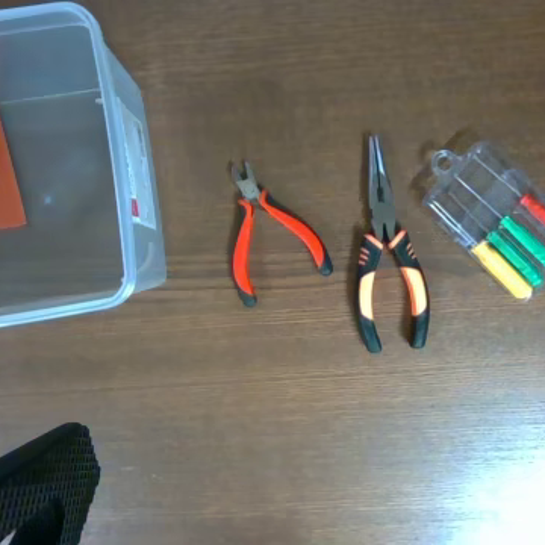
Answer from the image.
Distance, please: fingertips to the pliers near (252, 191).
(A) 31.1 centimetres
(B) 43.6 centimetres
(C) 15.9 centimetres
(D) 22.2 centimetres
(A)
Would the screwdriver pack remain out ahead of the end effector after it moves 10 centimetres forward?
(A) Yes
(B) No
(A)
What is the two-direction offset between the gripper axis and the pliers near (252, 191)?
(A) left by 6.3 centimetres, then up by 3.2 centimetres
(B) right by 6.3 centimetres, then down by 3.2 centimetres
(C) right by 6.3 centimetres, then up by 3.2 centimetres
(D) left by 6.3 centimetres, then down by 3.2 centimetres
(D)
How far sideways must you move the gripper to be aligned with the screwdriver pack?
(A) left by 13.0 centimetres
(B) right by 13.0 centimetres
(B)
